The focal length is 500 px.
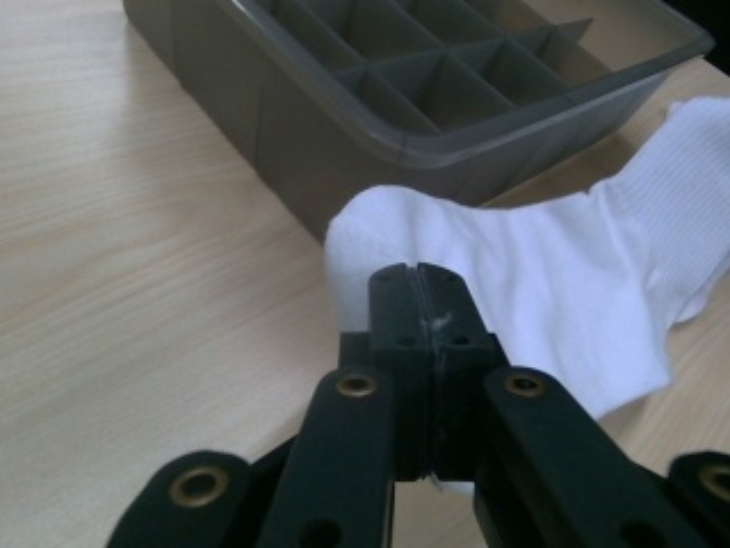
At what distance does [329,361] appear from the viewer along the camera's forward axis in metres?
0.195

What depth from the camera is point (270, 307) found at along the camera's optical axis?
20.1cm

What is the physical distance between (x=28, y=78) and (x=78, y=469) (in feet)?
0.608

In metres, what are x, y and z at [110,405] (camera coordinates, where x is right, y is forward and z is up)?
(-0.084, 0.162, -0.043)

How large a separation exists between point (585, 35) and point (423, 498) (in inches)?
14.04

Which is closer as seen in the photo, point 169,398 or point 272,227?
point 169,398

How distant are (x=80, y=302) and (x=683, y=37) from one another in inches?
15.29

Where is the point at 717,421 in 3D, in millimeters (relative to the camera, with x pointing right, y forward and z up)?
(170, 236, -71)

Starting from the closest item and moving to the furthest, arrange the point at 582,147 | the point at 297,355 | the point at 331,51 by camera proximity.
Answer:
1. the point at 297,355
2. the point at 331,51
3. the point at 582,147

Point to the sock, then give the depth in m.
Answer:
(587,250), 0.205 m

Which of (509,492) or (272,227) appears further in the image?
(272,227)

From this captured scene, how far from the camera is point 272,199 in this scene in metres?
0.233

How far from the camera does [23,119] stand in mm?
216

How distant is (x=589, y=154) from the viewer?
344 millimetres

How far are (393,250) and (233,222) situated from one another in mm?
110

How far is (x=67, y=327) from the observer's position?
0.172 m

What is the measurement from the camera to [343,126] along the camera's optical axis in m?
0.160

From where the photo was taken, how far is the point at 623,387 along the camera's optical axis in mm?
184
